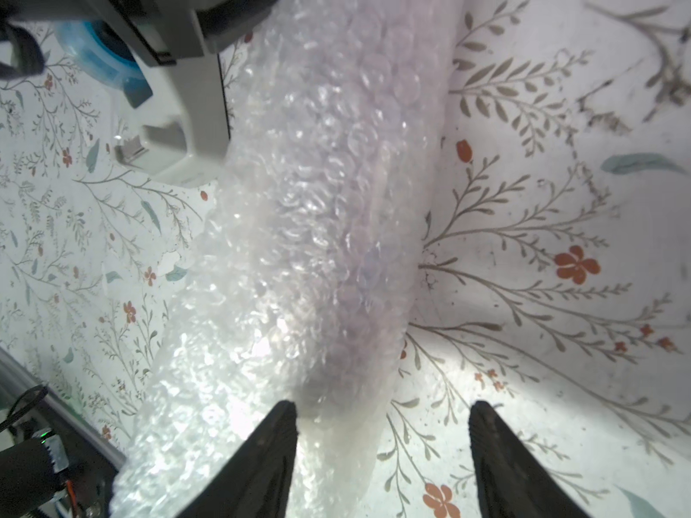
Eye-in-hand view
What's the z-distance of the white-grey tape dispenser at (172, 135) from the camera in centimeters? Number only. 16.3
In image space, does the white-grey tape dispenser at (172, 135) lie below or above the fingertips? above
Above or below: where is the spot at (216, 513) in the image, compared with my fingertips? below
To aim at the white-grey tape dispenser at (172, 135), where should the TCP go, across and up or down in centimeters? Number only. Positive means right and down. (-12.0, -7.1)
